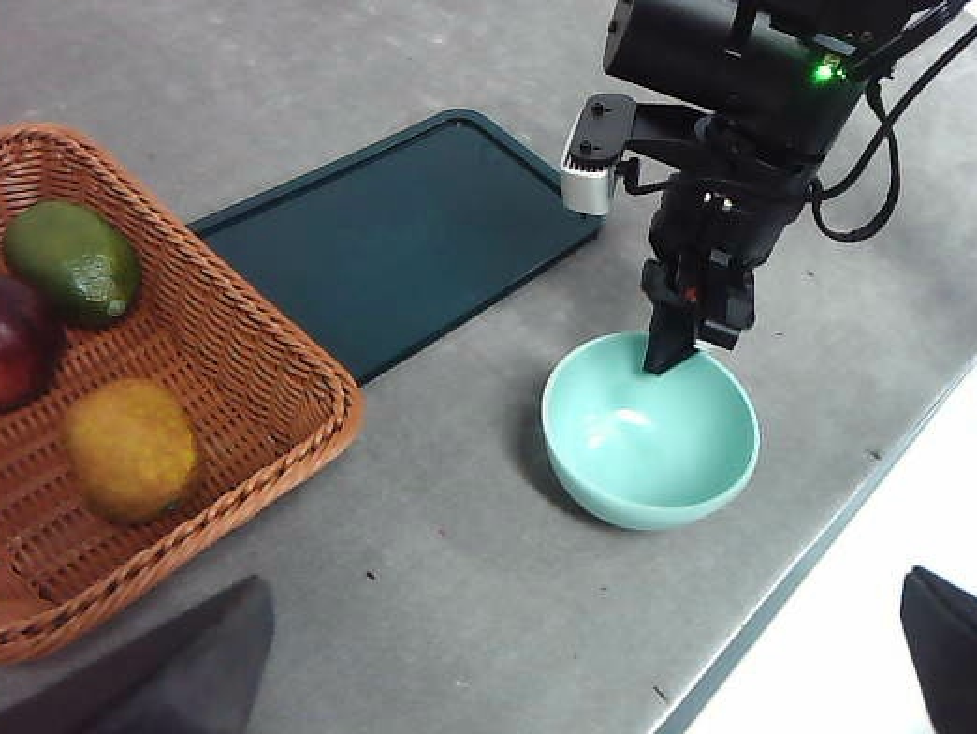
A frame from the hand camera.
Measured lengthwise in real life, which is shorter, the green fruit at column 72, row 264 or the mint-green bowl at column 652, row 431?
the green fruit

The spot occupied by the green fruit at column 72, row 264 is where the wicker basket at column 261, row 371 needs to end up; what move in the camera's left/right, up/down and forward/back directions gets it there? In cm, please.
left by 9.6 cm, then up by 5.6 cm, then back by 0.6 cm

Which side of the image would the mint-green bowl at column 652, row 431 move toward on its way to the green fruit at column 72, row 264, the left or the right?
left

